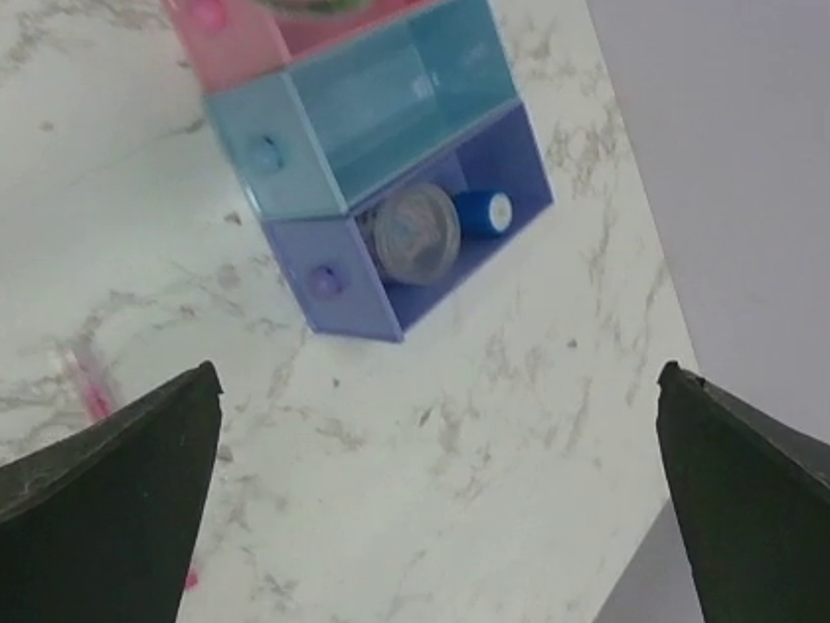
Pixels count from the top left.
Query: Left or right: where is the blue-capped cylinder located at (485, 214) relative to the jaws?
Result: right
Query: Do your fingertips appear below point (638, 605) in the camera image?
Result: no
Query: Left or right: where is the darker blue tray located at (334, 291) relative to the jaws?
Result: left
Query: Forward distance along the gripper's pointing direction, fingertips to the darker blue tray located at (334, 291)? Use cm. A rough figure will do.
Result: 18 centimeters
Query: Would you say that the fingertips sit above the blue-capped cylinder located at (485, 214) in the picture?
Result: no
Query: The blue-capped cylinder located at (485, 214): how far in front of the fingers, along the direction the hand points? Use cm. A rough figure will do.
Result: 25 centimeters
